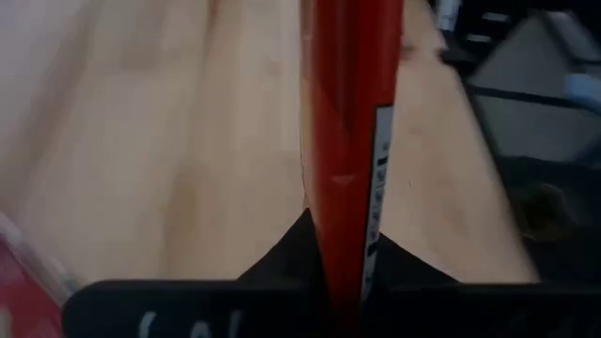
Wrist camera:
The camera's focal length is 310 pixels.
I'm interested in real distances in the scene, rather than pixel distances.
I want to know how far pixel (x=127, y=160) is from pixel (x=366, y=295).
Straight line: 10.4 inches.
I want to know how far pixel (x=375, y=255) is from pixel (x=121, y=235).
Straight line: 9.1 inches.
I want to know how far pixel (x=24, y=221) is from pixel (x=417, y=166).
Straight line: 13.8 inches.
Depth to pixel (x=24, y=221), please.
Close to 8.9 inches.
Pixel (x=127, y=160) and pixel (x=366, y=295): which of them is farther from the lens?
That would be pixel (x=127, y=160).
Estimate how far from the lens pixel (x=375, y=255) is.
That's 2.6 inches.
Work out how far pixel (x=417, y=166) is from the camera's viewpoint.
Pixel (x=417, y=166) sits about 12.9 inches away.
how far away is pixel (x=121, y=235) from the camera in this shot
The camera is 9.2 inches from pixel (x=121, y=235).
